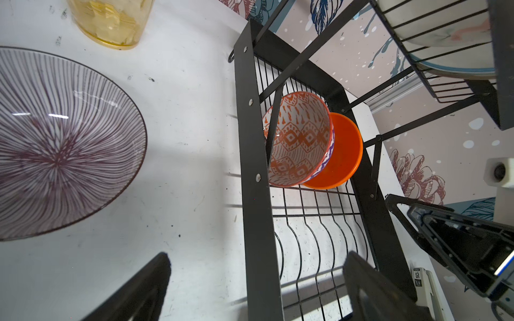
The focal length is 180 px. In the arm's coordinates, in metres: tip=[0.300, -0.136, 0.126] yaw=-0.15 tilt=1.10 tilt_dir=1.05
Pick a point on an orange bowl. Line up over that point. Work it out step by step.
Orange bowl: at (341, 166)
Spot straight below the gripper: (185, 264)
Offset right in the image ≈ 0.172 m
Offset up in the image ≈ 0.112 m
Image right, in the arm's axes = (cos(yaw), sin(yaw)) = (cos(-0.15), sin(-0.15)) = (0.989, -0.149)
Image up, in the arm's axes = (-sin(yaw), cos(yaw)) = (0.149, 0.989)
Move = offset right × image right + offset up × image up = 0.172 × (0.989, -0.149) + 0.112 × (0.149, 0.989) = (0.187, 0.085) m
Target = tip + move = (0.300, -0.136) + (0.187, 0.085) = (0.487, -0.051) m
Length of the move = √(0.187² + 0.085²) = 0.205 m
Lined up already (within 0.02 m)? 0.205 ≥ 0.02, so no
